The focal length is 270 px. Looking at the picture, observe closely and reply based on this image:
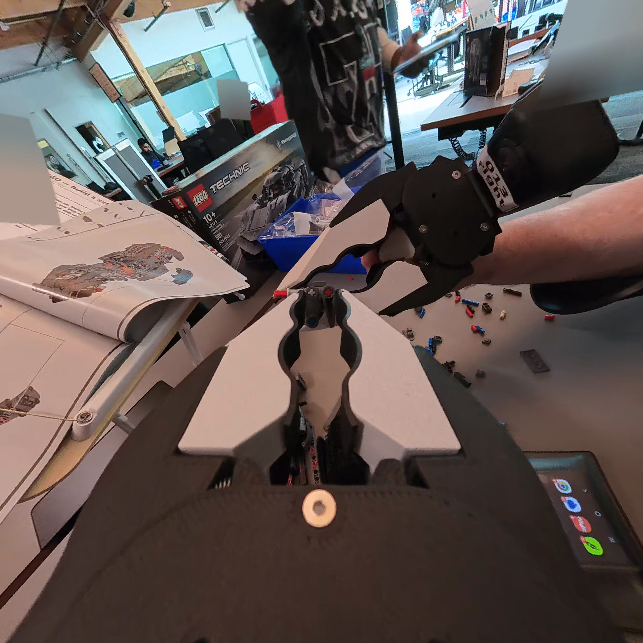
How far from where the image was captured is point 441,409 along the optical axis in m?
0.072

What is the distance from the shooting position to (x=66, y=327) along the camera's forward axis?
27.9 cm

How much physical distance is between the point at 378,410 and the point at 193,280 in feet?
1.250

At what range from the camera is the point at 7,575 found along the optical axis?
14.17 inches

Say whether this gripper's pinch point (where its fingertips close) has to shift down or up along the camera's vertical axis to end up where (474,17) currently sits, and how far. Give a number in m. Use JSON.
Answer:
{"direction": "up", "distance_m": 1.636}

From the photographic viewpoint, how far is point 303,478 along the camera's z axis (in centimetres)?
31.0

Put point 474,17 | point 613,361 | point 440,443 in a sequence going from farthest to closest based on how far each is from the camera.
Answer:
point 474,17, point 613,361, point 440,443

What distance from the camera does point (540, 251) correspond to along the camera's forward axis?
10.16 inches

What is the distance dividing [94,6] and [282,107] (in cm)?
537.8

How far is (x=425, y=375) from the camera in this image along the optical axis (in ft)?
0.270

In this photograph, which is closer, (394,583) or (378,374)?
(394,583)

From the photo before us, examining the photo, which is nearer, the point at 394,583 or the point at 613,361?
the point at 394,583

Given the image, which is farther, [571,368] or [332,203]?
[332,203]

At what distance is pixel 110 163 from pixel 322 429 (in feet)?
4.580

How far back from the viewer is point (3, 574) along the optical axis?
1.192ft

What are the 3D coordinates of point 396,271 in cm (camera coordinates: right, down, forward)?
(5.2, -3.5, 18.8)

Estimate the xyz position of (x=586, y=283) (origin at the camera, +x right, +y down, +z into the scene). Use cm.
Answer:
(28.2, -4.0, 28.7)

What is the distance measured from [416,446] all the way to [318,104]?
861 millimetres

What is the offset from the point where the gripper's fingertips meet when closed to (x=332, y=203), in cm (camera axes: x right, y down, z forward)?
(2.6, -25.7, 47.0)

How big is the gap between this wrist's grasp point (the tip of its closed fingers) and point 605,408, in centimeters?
32.6

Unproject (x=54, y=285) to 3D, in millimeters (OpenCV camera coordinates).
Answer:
(-270, -36, 273)

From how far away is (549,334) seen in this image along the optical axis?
343 mm

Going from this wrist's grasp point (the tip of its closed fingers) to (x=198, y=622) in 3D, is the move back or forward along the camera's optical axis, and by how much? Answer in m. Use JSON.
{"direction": "back", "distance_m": 0.114}

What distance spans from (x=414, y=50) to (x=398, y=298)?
154.6 cm

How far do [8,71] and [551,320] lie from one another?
8.372 metres

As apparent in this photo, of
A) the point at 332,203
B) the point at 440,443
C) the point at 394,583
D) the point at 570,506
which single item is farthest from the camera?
the point at 332,203

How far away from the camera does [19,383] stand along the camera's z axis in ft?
0.807
